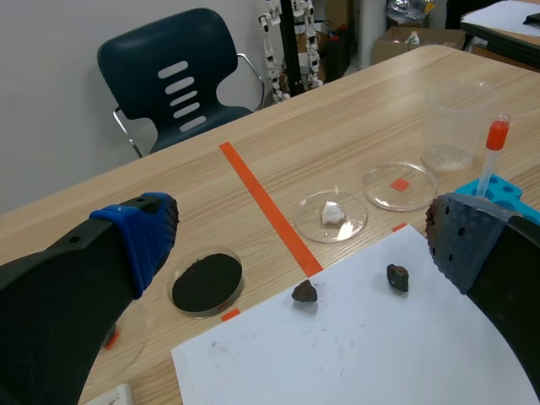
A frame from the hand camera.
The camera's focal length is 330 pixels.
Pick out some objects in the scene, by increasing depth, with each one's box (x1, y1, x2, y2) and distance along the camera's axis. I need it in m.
blue tube rack: [456, 175, 540, 224], 0.302 m
white paper sheet: [172, 226, 538, 405], 0.306 m
dark rock: [386, 264, 409, 292], 0.320 m
dark rock: [292, 280, 317, 303], 0.332 m
petri dish: [88, 301, 151, 384], 0.357 m
black powder: [172, 253, 242, 312], 0.378 m
clear plastic cup: [422, 81, 493, 171], 0.378 m
white rock: [321, 202, 345, 226], 0.403 m
petri dish: [294, 190, 368, 243], 0.422 m
petri dish: [363, 162, 437, 211], 0.434 m
white paper sheet: [462, 1, 540, 36], 0.874 m
dark green chair: [98, 8, 265, 157], 1.116 m
cardboard box: [279, 54, 326, 93], 1.585 m
cardboard box: [296, 31, 328, 56], 1.601 m
cardboard box: [372, 27, 466, 64], 1.660 m

